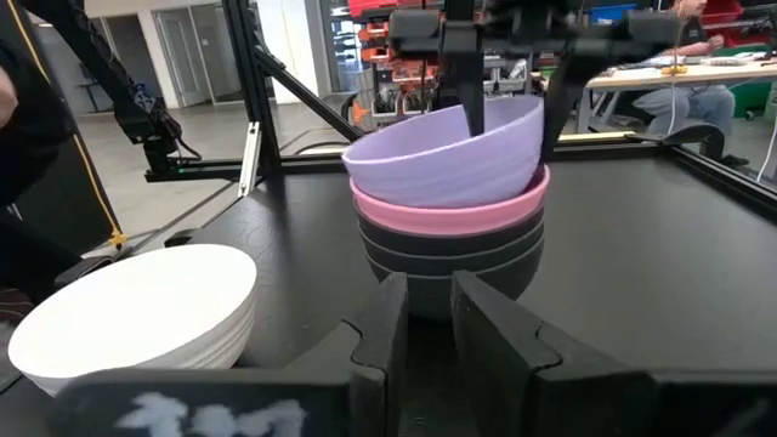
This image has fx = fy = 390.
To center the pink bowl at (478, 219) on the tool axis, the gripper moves 4 cm to the right and 3 cm down.
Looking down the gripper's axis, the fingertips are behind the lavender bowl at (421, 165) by 13 cm.
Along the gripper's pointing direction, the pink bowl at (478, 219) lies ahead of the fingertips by 13 cm.
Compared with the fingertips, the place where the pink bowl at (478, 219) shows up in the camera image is higher.
